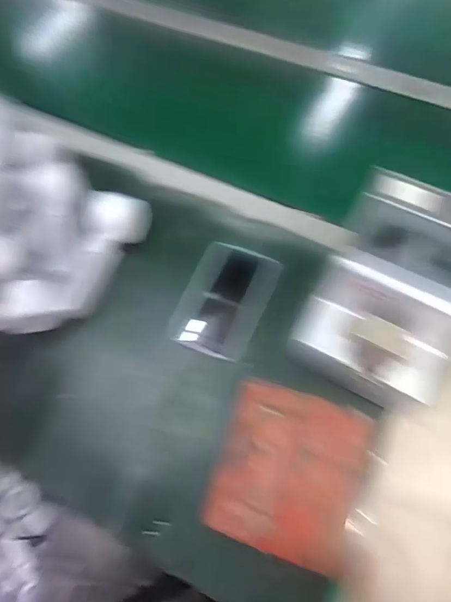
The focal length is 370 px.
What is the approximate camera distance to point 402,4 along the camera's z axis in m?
1.104

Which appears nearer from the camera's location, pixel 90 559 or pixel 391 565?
pixel 391 565

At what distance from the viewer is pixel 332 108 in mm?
592

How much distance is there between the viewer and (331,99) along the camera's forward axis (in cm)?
58.8

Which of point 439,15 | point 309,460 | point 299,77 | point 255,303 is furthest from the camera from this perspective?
point 439,15

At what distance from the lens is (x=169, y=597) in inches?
19.01

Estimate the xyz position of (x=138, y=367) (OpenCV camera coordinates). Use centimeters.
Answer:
(-12.7, 9.7, 53.9)

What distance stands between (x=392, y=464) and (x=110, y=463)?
13.62 inches

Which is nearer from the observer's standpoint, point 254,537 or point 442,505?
point 254,537

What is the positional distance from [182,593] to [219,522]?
0.265 metres

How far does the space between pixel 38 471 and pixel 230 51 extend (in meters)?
0.623

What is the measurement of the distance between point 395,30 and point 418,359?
4.142ft

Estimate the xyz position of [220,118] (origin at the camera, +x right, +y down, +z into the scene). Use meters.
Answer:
(-0.008, -0.288, 0.585)

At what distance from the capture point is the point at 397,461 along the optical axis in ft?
1.270

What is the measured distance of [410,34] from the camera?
1149mm

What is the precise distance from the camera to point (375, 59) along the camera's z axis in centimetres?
121.8

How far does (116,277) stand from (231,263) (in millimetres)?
165

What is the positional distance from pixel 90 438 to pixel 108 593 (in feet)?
0.617

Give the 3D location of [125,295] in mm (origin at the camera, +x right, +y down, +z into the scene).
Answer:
(-141, -7, 523)

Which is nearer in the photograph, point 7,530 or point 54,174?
point 54,174

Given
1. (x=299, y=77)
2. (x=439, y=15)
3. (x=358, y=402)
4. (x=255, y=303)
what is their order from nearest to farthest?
(x=358, y=402)
(x=255, y=303)
(x=299, y=77)
(x=439, y=15)

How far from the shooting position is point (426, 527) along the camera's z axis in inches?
13.99

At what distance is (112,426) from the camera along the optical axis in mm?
504
